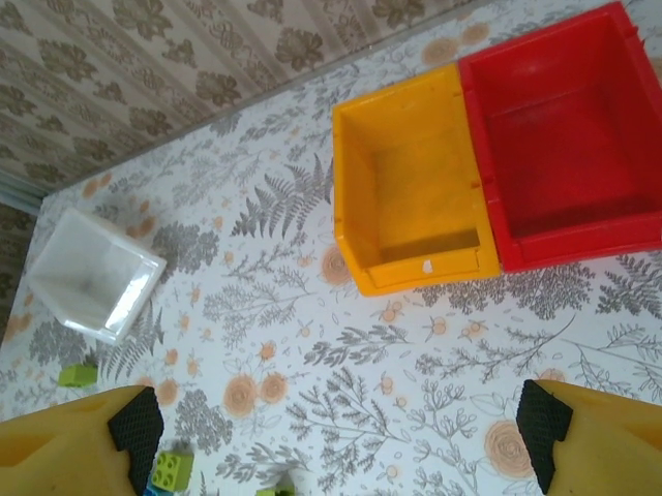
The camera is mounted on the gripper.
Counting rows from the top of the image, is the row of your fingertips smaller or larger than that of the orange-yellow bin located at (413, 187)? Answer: The row number is larger for the fingertips.
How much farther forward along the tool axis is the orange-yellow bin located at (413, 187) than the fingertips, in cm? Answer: The orange-yellow bin located at (413, 187) is 32.4 centimetres ahead.
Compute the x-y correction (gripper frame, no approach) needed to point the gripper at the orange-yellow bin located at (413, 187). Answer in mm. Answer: The in-plane displacement from the gripper axis to the orange-yellow bin located at (413, 187) amounts to 81 millimetres to the right and 45 millimetres down.
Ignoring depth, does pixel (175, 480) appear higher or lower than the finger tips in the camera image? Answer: Pixel (175, 480) is lower in the camera image.
